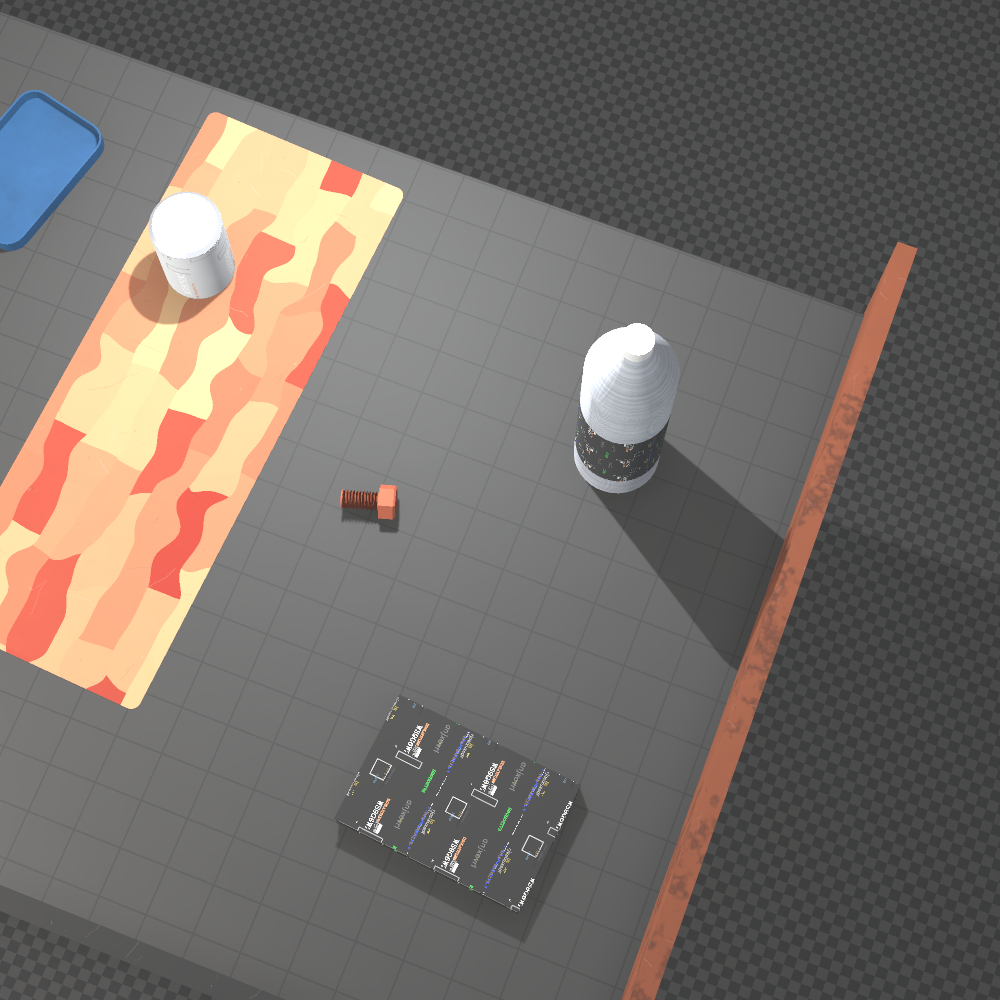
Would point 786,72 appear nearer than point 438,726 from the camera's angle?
No

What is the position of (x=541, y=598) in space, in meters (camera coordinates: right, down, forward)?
(0.042, 0.099, 1.935)

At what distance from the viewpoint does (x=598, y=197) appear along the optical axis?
3007 mm

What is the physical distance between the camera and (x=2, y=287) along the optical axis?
203.4cm

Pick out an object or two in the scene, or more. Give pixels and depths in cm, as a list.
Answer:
- tray (40, 162): 207.3 cm
- can (192, 245): 192.8 cm

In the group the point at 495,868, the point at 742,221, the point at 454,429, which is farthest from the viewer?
the point at 742,221

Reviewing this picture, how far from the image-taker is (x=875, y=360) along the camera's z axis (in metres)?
1.84

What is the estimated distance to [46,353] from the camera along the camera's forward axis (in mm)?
2012

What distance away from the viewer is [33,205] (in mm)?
2058

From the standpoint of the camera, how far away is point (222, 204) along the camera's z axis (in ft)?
6.76

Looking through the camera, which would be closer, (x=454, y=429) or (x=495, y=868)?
(x=495, y=868)

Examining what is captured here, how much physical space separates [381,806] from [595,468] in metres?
0.39

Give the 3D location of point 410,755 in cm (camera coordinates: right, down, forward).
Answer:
(-8.7, 24.7, 186.6)

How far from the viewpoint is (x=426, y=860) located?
1.84 metres

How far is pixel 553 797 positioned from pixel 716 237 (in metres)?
1.36

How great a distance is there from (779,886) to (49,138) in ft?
4.65

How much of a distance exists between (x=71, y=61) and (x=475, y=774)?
35.60 inches

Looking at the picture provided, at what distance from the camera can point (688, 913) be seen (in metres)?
2.69
